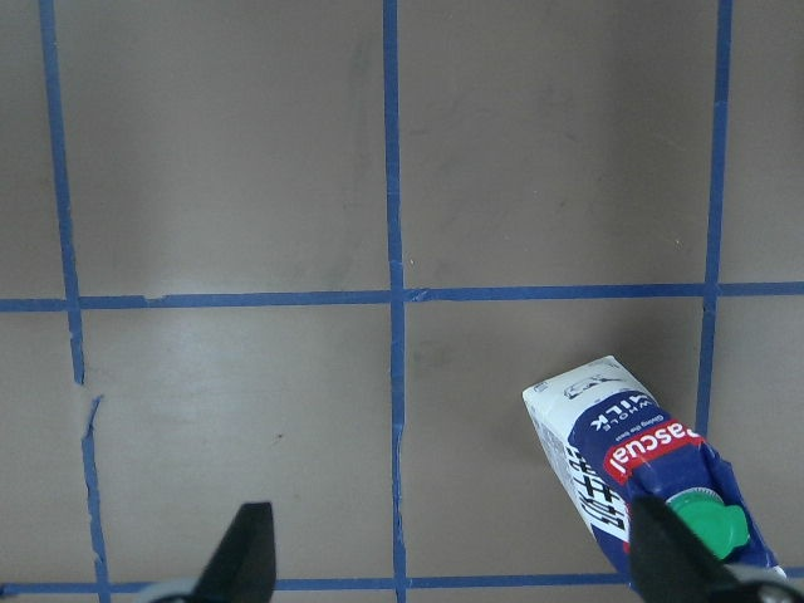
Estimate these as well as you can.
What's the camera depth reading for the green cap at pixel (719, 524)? 26.5 cm
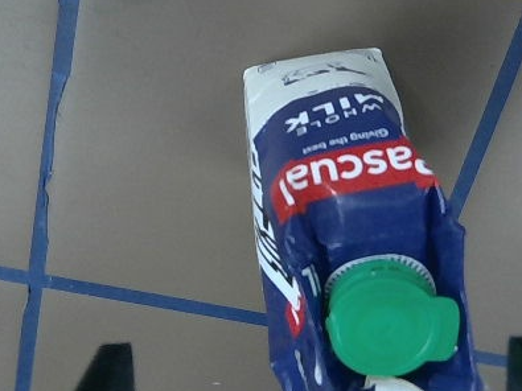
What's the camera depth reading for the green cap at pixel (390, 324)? 16.3 cm
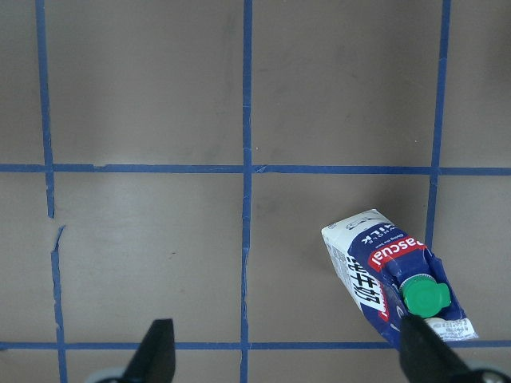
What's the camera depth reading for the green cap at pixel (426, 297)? 29.2 cm
